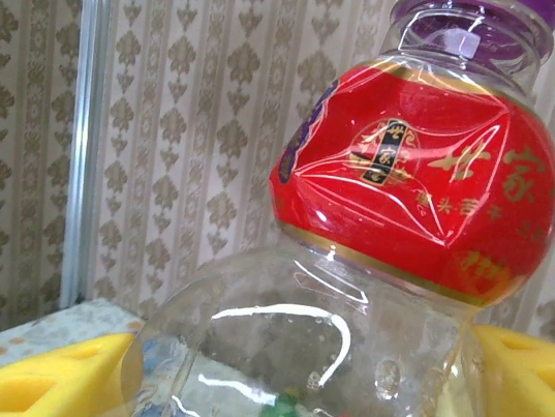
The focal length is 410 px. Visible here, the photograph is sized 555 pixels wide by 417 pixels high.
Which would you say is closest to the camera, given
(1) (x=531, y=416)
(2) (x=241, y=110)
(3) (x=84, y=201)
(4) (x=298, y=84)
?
(1) (x=531, y=416)

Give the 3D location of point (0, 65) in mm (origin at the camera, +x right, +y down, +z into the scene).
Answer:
(-491, -253, 714)

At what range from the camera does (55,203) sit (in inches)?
34.66

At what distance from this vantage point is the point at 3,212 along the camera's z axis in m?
0.79

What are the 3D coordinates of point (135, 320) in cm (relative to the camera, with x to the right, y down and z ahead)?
(-30.7, 24.2, 89.0)

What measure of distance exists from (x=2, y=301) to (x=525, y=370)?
39.08 inches

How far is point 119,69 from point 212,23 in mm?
248

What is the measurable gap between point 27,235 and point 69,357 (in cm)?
90.2

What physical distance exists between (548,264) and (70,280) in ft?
3.10

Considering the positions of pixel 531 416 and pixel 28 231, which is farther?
pixel 28 231

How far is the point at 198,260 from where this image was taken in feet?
2.66

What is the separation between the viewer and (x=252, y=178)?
2.388 ft

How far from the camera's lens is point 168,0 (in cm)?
76.0

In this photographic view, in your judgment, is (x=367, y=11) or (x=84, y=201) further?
(x=84, y=201)

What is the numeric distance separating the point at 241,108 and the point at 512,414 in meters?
0.69

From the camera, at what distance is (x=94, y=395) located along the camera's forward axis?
0.249 ft

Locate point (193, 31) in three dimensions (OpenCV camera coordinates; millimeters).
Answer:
(-156, -329, 744)

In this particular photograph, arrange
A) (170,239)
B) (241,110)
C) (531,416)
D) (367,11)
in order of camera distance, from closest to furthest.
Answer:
(531,416), (367,11), (241,110), (170,239)

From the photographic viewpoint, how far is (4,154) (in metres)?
0.76

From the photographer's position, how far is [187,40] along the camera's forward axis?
75.3 centimetres

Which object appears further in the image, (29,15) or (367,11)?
(29,15)

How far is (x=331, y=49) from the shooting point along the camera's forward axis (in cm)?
62.8

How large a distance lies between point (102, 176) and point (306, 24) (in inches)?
21.99
